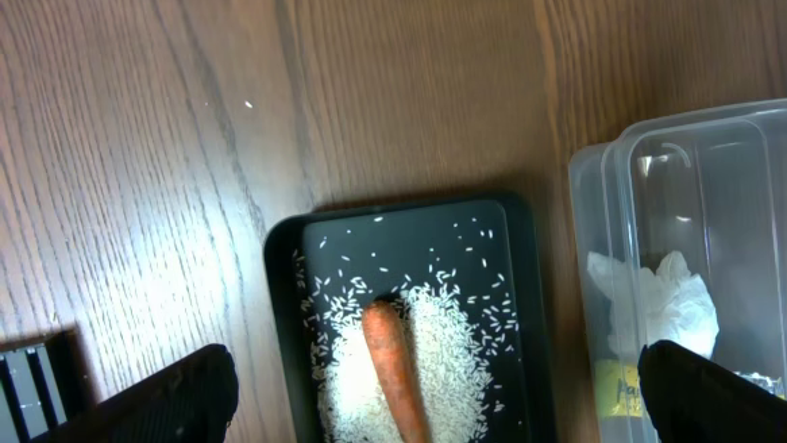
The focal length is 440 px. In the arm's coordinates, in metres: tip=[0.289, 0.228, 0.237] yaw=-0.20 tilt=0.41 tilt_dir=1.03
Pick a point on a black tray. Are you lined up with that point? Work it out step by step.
Black tray: at (415, 238)
Where the gripper would land: (388, 231)
Gap right in the image ≈ 0.020 m
Gap up in the image ≈ -0.005 m
Image right, in the arm's axes = (cos(yaw), sin(yaw)) = (cos(-0.20), sin(-0.20)) = (0.980, -0.199)
Image up, in the arm's axes = (-sin(yaw), cos(yaw)) = (0.199, 0.980)
Move = gap right * image right + gap up * image up = 0.020 * (0.980, -0.199) + (-0.005) * (0.199, 0.980) = (0.019, -0.009) m
Target = tip + move = (0.289, 0.228) + (0.019, -0.009) = (0.308, 0.219) m
Distance to move = sqrt(0.019^2 + (-0.009)^2) = 0.021 m
Lined up (within 0.02 m)? 0.021 >= 0.02, so no
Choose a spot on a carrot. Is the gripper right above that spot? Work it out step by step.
Carrot: at (382, 326)
Where the gripper would land: (388, 231)
Gap right in the image ≈ -0.005 m
Gap up in the image ≈ -0.066 m
Image right, in the arm's axes = (cos(yaw), sin(yaw)) = (cos(-0.20), sin(-0.20)) = (0.980, -0.199)
Image up, in the arm's axes = (-sin(yaw), cos(yaw)) = (0.199, 0.980)
Move = gap right * image right + gap up * image up = -0.005 * (0.980, -0.199) + (-0.066) * (0.199, 0.980) = (-0.018, -0.064) m
Target = tip + move = (0.289, 0.228) + (-0.018, -0.064) = (0.271, 0.164) m
Distance to move = sqrt((-0.018)^2 + (-0.064)^2) = 0.066 m
Lined up (within 0.02 m)? 0.066 >= 0.02, so no
